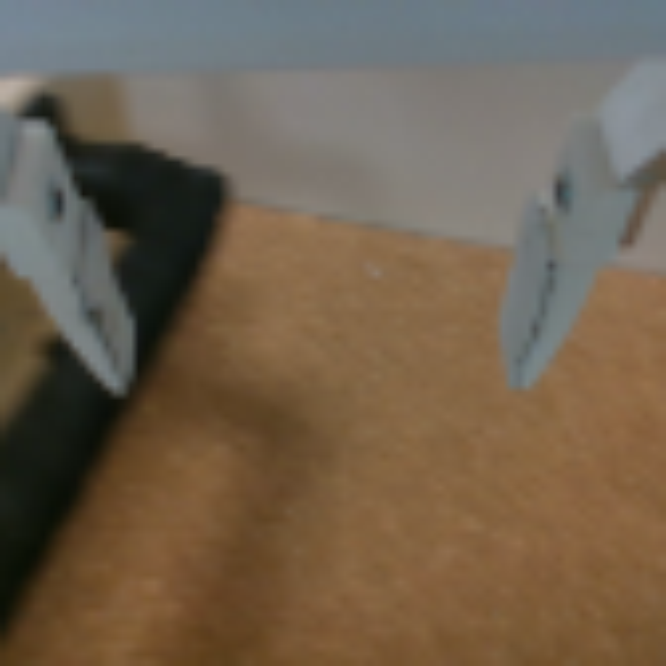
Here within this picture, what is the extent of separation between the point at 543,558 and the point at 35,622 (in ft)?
0.76

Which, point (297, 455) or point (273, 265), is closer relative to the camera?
point (297, 455)

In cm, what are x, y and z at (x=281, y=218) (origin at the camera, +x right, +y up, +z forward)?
(-3.8, 7.4, 52.6)

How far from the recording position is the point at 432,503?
40.6 centimetres

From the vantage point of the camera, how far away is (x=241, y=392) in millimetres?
448

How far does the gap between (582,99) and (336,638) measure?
29.5cm

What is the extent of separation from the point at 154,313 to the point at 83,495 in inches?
3.76

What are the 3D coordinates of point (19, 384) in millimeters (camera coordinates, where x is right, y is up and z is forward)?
(-165, -26, 432)

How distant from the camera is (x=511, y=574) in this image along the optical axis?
0.38 metres

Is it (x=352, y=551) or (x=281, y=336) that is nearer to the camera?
(x=352, y=551)

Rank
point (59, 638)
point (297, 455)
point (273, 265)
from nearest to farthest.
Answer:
1. point (59, 638)
2. point (297, 455)
3. point (273, 265)

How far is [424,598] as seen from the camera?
377mm

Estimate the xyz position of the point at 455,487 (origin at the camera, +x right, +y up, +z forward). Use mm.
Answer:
(57, -76, 411)

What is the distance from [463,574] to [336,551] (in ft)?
0.20

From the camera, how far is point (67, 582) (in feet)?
1.26

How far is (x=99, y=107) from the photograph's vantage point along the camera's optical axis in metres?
0.50

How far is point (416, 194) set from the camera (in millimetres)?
500

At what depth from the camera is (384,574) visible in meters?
0.38

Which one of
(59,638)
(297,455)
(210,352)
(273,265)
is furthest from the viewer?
(273,265)

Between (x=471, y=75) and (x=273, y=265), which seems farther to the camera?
(x=273, y=265)

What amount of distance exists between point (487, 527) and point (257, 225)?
0.778 ft

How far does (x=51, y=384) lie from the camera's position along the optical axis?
39.8 cm

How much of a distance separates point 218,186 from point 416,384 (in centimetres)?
15.5
